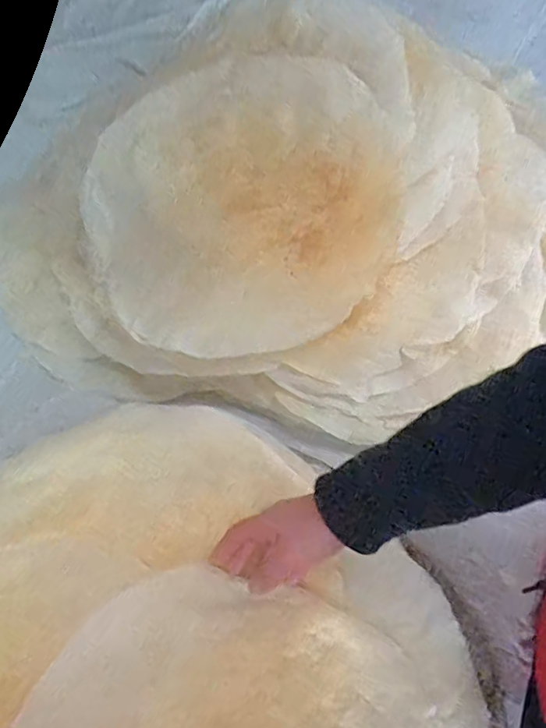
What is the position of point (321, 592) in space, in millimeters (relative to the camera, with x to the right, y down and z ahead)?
(42, 199, 480)

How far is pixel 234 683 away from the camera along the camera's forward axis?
18.29 inches

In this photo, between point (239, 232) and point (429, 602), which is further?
point (239, 232)

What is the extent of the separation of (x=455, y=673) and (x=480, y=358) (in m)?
0.29

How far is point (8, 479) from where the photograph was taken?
20.91 inches

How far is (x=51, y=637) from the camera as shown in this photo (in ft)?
1.57

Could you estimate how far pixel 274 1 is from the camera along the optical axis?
0.66 m

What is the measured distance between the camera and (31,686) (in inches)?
18.29

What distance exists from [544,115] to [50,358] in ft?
2.41

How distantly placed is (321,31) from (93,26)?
38.3cm

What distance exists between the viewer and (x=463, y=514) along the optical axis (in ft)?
1.28

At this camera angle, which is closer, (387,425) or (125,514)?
(125,514)

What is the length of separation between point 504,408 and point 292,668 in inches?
11.20

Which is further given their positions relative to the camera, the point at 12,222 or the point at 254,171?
the point at 12,222

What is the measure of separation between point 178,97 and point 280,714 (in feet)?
2.05

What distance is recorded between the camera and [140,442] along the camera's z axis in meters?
0.56

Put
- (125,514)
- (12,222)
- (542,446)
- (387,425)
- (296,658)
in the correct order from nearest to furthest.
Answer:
(542,446) < (296,658) < (125,514) < (387,425) < (12,222)

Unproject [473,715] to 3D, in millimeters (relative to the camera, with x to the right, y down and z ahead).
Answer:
(162, 285, 447)

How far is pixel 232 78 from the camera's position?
24.30 inches

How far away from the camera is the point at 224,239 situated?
0.58 metres

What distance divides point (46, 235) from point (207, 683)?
533 mm

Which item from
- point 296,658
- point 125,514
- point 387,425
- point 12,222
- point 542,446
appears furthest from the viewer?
point 12,222

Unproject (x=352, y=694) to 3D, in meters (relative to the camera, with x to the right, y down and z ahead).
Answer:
(0.066, 0.274, 0.456)
